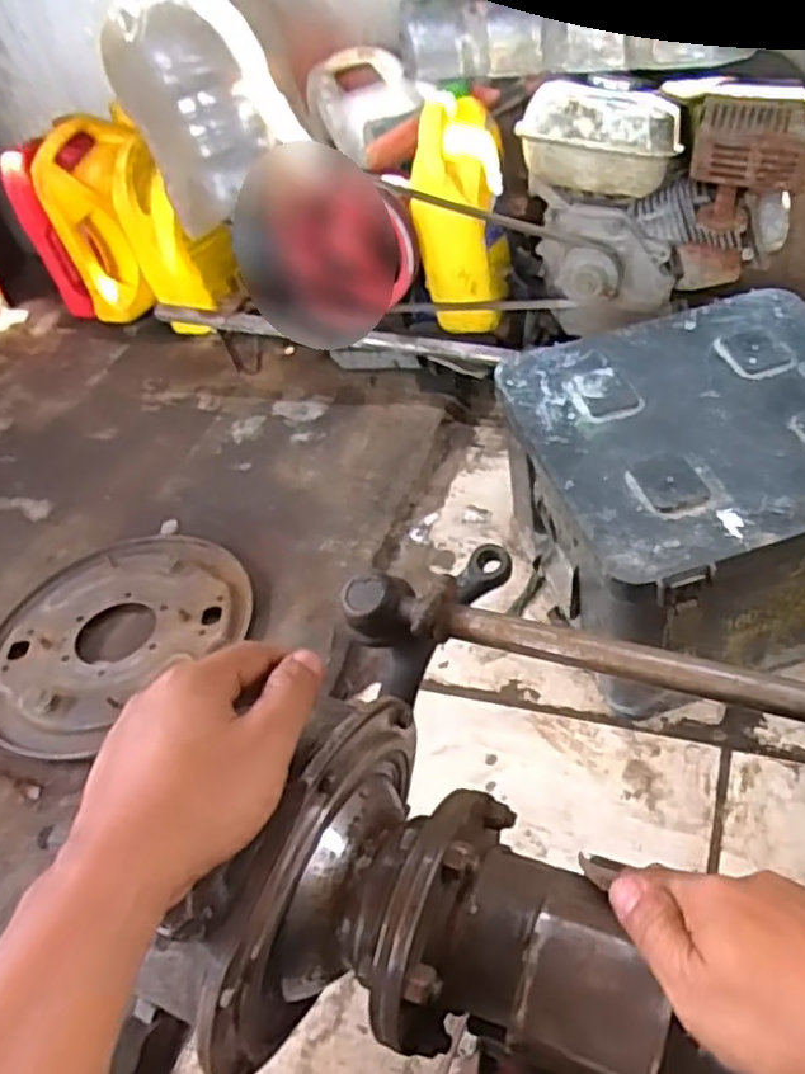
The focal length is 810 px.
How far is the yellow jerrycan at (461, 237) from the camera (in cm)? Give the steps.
Edge pixels: (450, 95), (467, 334)
Actual span ≈ 32.6 cm
Span in the image = √((467 − 450)² + (334 − 95)²) = 240 px
Distance from the camera = focal length × actual span ÷ span in the image = 810 × 32.6 ÷ 240 = 110.0 cm
